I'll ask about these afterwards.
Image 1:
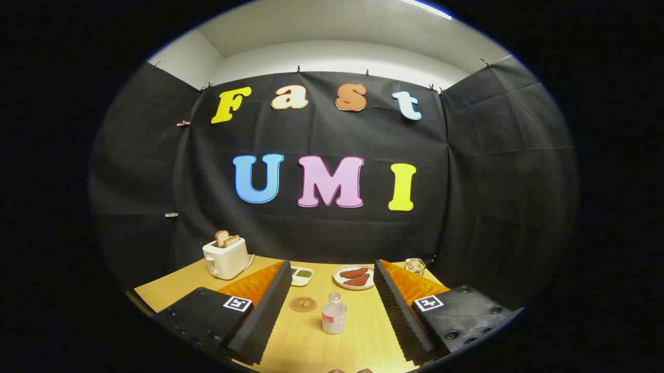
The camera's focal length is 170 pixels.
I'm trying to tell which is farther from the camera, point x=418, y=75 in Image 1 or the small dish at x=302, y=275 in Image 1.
point x=418, y=75 in Image 1
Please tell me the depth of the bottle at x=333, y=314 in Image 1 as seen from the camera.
0.283 m
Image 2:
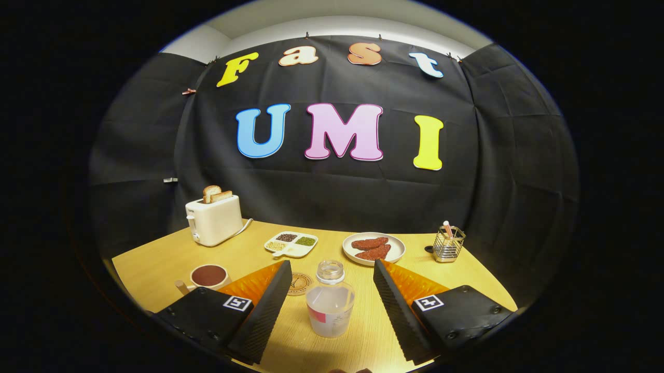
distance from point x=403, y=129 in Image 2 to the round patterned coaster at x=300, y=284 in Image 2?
0.752 m
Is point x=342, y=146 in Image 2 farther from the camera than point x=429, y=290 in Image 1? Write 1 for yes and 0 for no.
1
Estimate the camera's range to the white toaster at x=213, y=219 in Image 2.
0.442 m
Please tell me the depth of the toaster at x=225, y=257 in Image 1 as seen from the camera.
0.506 m
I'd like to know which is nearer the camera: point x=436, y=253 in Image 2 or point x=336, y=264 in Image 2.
point x=336, y=264 in Image 2
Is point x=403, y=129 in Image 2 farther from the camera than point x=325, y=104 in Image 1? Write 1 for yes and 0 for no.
0
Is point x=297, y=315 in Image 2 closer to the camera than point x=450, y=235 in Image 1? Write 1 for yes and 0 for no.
1
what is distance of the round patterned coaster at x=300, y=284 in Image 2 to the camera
0.306 m
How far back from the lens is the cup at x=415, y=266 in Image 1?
0.596 m
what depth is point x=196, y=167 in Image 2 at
0.781 m
